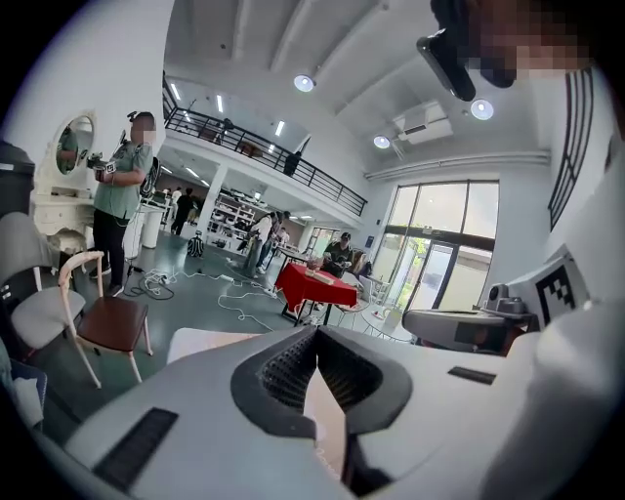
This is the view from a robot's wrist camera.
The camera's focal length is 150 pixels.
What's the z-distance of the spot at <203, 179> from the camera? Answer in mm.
5251 mm.
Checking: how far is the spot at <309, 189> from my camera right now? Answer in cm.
453.8 cm.
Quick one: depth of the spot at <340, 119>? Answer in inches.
164.6 in.
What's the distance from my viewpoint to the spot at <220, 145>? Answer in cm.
320.2 cm.
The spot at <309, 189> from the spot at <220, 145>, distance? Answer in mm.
3004 mm.
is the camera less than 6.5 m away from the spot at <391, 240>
Yes.
